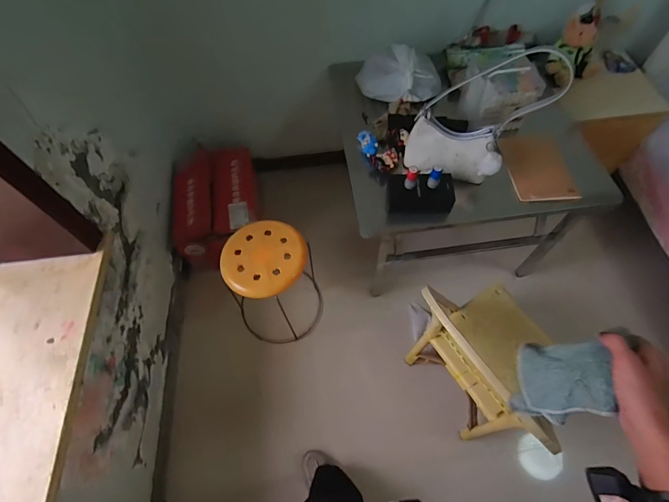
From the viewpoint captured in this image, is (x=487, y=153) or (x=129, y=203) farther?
(x=129, y=203)

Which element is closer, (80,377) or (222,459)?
(80,377)

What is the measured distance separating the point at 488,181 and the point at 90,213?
1193mm

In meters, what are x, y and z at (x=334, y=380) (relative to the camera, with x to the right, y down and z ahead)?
(0.001, 0.514, 1.435)

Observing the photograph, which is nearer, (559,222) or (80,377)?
(80,377)

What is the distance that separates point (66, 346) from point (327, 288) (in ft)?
2.89

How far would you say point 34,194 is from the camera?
792 millimetres

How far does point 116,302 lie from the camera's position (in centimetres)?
103.8

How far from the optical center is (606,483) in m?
0.36

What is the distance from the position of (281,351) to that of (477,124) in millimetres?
1092

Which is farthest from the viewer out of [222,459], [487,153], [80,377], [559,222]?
[222,459]

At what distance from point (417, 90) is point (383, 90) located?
0.394 feet

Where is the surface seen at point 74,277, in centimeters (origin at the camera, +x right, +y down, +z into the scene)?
(-68.7, 6.9, 95.1)

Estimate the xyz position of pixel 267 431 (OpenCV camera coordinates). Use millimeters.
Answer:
(-261, 700, 1397)

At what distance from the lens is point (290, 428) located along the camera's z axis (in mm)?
1403

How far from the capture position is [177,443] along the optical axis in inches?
51.47

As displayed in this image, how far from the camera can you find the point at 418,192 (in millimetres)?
1010

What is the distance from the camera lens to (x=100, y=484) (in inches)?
34.77

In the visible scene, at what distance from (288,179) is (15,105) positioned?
43.55 inches

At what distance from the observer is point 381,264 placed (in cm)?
122.5

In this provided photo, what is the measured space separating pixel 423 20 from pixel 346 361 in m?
1.34

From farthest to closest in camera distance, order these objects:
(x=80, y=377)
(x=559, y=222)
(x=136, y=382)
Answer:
(x=559, y=222), (x=136, y=382), (x=80, y=377)

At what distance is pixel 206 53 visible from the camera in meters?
1.53
